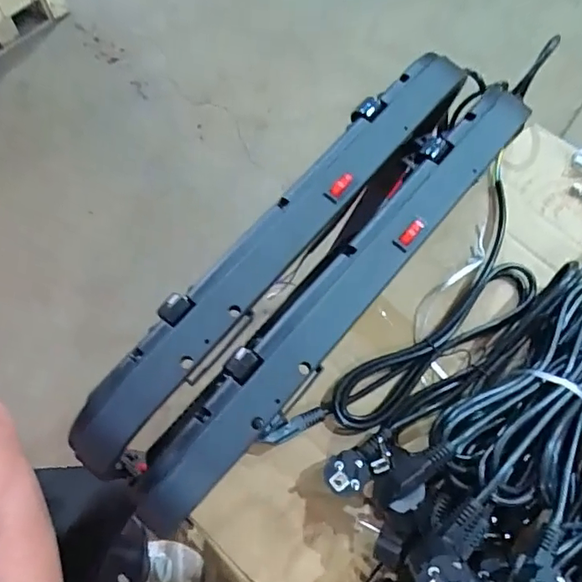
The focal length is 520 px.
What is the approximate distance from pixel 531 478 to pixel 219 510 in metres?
0.244

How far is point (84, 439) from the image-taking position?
1.174 feet

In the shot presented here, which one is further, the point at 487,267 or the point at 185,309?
the point at 487,267

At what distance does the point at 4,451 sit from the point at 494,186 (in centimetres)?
50.7

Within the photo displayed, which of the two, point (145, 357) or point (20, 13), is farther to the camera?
point (20, 13)

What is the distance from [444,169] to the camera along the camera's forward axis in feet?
1.387

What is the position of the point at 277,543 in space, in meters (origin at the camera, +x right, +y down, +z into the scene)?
(-0.011, 0.210, 0.420)

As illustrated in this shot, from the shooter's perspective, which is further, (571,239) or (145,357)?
(571,239)

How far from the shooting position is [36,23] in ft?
6.408

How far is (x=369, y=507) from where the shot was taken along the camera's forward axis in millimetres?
447

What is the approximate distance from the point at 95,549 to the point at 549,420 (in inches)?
38.91

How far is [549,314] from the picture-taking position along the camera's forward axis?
481mm

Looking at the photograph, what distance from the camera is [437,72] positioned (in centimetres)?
45.9

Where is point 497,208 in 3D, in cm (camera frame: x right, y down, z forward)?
(21.0, -8.3, 55.8)

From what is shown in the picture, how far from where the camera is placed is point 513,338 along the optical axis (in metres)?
0.488

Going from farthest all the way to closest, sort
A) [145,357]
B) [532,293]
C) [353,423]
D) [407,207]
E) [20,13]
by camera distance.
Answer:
[20,13] → [532,293] → [353,423] → [407,207] → [145,357]

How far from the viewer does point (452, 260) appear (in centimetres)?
54.7

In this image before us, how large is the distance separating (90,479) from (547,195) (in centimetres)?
73.0

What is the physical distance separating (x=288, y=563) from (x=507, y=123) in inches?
15.55

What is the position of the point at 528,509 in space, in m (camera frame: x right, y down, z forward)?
(0.174, 0.162, 0.387)

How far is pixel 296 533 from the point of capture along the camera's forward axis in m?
0.428

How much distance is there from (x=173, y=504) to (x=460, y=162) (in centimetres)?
33.2

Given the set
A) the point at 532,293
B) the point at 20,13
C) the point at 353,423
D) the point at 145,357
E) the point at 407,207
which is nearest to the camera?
the point at 145,357
